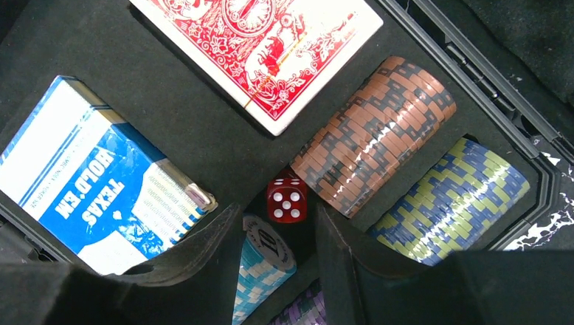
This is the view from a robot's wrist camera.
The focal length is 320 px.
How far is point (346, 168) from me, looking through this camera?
13.6 cm

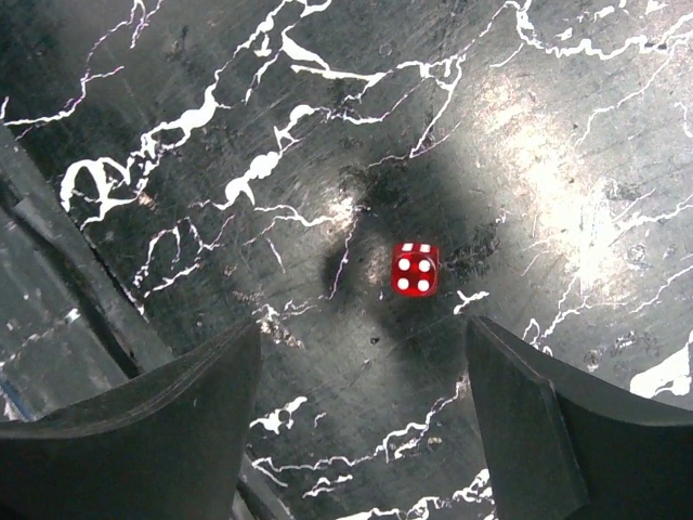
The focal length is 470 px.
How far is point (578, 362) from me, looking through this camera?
18.8 cm

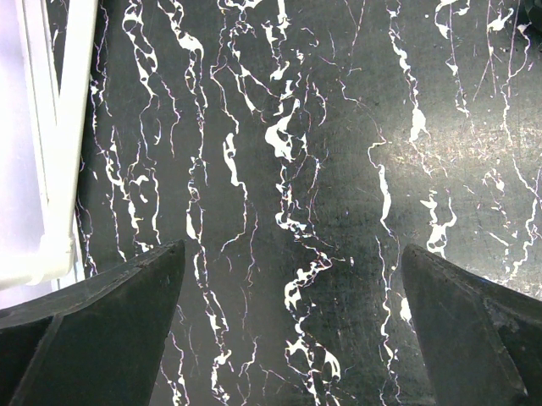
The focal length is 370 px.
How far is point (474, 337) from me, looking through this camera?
8.5 cm

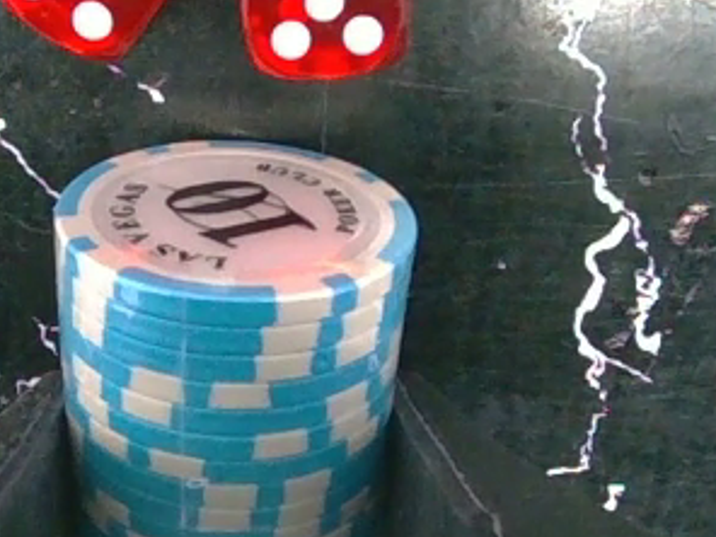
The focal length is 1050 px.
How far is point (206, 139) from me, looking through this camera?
13.4 cm

